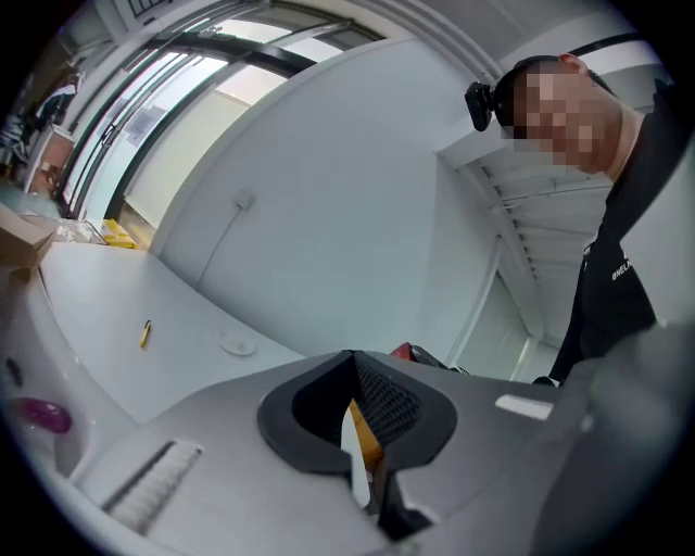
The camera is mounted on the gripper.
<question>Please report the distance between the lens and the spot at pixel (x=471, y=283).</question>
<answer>Close to 129.5cm.</answer>
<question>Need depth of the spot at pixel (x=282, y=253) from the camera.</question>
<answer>About 77.3cm from the camera.</answer>
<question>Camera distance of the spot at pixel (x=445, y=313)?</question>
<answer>Estimated at 120.3cm.</answer>
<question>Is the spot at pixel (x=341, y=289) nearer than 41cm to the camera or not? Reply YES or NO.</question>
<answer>NO</answer>
